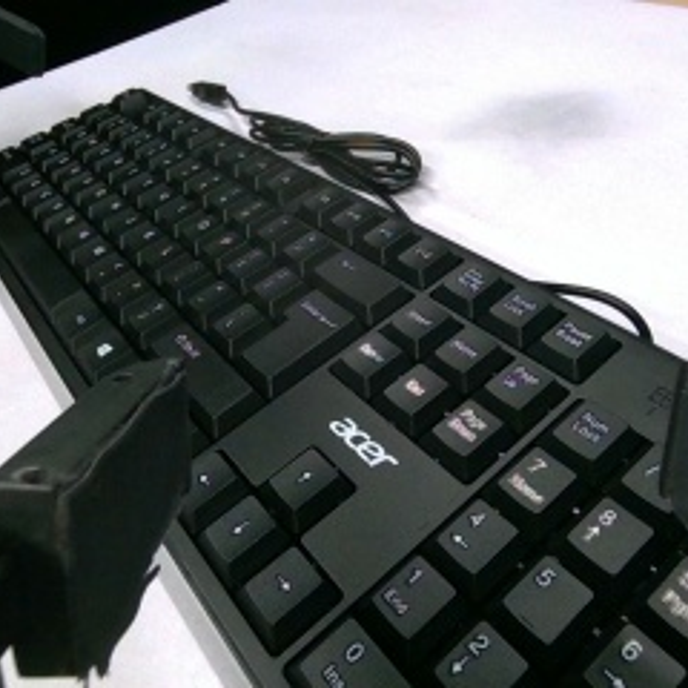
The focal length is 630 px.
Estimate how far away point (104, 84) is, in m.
0.465
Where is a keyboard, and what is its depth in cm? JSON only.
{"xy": [425, 537], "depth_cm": 13.9}
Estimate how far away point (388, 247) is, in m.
0.213
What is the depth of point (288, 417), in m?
0.173
